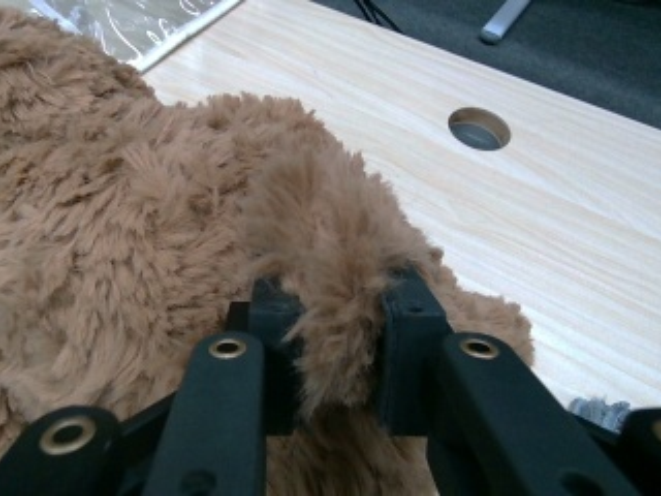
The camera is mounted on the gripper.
Give the range difference of the spot at pixel (612, 406) relative to the spot at pixel (453, 476). Write numbers in words.
Eighteen centimetres
what is distance of the spot at pixel (546, 311) to the camera
Write numbers in words.
Twenty-nine centimetres
Measure the spot at pixel (546, 311) to the spot at pixel (453, 476), straight line. Write numbers in words.
Twenty-four centimetres
How far is the spot at pixel (83, 352) from me, looking through this camera? Write numbers in words.
Ten centimetres
What's the depth of the spot at pixel (517, 25) in this frame? Write numbers in words.
One hundred sixty-seven centimetres
